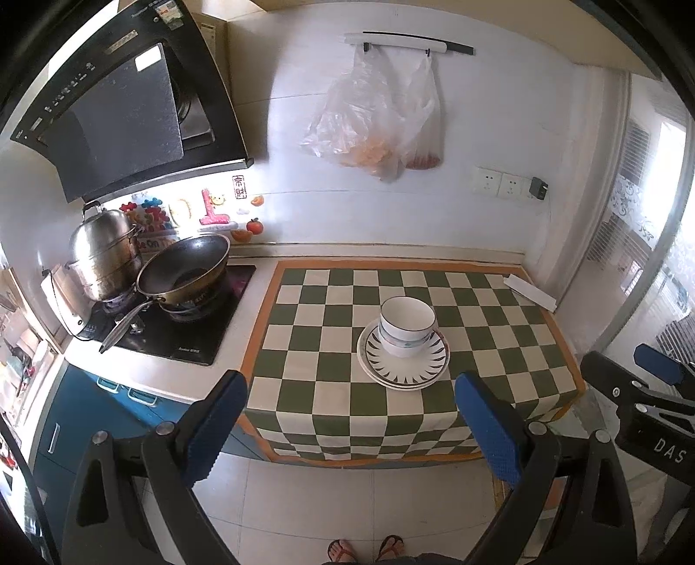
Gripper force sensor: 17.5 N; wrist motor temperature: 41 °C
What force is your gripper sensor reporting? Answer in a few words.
17.5 N

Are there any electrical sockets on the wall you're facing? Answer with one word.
Yes

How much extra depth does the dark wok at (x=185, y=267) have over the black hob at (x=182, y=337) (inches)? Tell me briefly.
Depth difference is 4.6 in.

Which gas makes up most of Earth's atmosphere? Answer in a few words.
Nitrogen

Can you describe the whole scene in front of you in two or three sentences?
I'm looking at a kitchen with a hob on the left holding a dark pan and a steel pot, under a black range hood. Next to it is a surface covered with a checkered cloth, with bowls and plates stacked on it. Plastic bags hang on the white wall behind, and a person's feet in sandals show at the bottom.

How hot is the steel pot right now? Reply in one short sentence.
I can't tell the pot's temperature from a photo.

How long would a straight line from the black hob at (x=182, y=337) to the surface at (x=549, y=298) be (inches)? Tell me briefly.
Approximately 44.6 in.

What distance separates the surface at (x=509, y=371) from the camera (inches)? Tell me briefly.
21.6 in or so.

